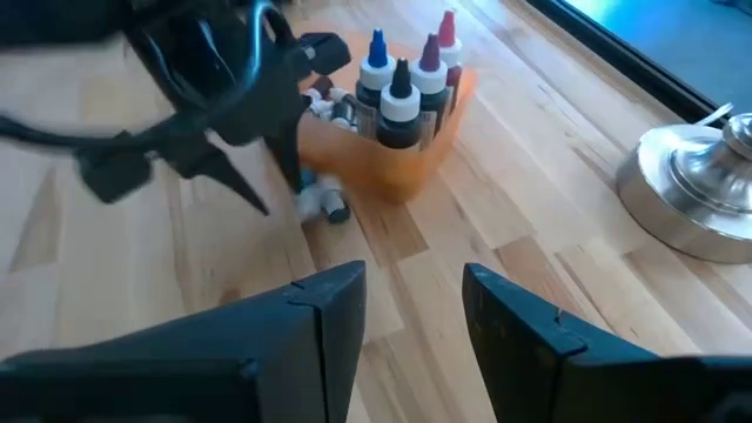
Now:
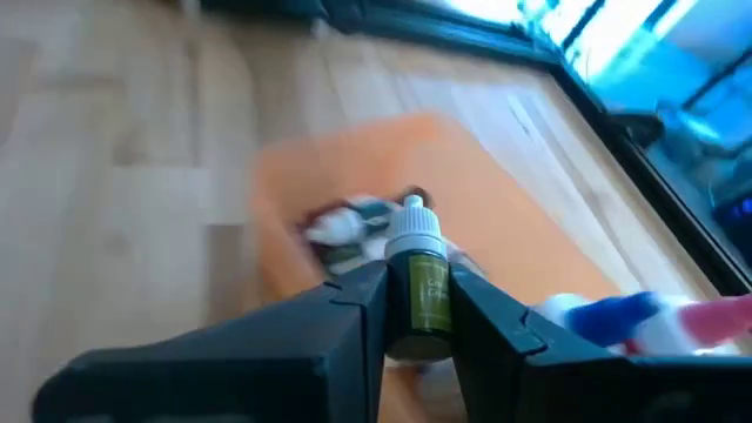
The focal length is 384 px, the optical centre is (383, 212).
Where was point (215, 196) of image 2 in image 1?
hidden
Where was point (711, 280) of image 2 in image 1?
[604, 58]
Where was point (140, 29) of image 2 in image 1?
hidden
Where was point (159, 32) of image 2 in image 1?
hidden
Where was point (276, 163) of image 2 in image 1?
hidden
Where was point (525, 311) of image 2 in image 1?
on the gripper
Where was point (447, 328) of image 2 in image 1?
on the gripper
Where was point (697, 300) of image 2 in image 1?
[586, 72]
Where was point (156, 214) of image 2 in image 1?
hidden
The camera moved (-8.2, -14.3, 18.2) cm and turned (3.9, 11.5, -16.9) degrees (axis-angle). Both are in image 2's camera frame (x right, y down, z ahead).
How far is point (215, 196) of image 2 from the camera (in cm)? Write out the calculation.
Match in image 1: hidden, so can't triangulate
Depth by eye: about 21.1 cm
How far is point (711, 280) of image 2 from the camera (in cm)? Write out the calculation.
Match in image 1: (604, 58)
Lens distortion: small
Corrected for the turn = (604, 58) rotated by (-3.9, -11.5, 16.9) degrees = (535, 152)
Parallax in x = 535 - 711 = -176 px
Pixels from centre = 535 - 383 = 152 px
Depth = (focal length * move right - pixels from centre * move ahead) / parallax = (384 * (-8.2) - 152 * 18.2) / (-176) = (-3148.8 - 2766.4) / (-176) = -5915.2 / (-176) = 33.6 cm
